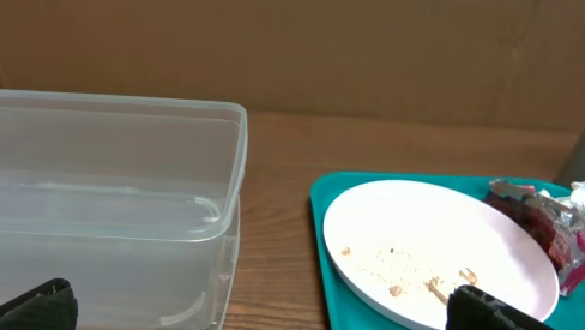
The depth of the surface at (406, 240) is thirty-seven centimetres.
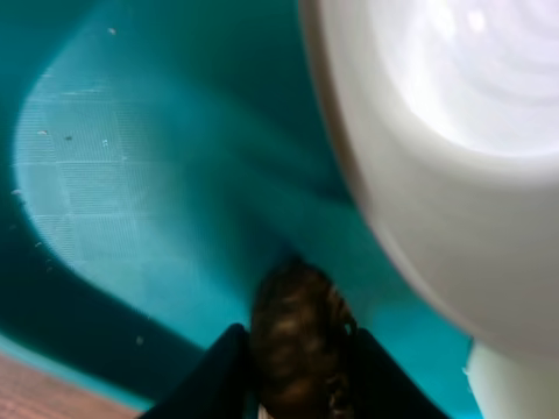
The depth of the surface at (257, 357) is eight centimetres.
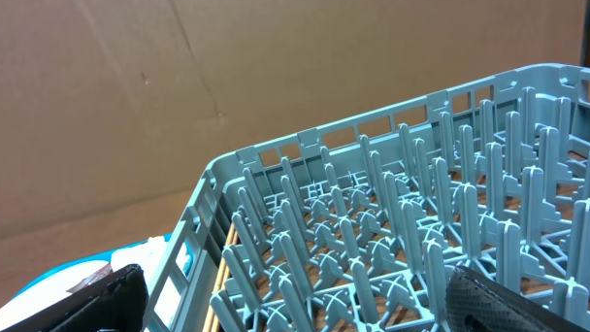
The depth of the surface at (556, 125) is thirty-nine centimetres.
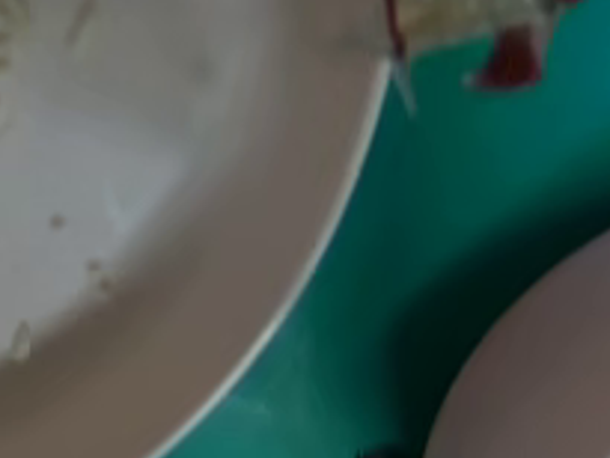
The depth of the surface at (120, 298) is thirteen centimetres.
